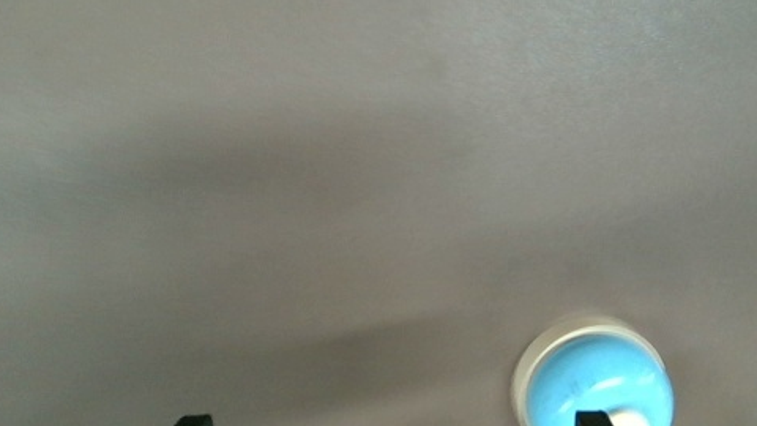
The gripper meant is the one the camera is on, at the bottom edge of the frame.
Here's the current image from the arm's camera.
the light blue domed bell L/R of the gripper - Right
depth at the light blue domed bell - 23.8 cm
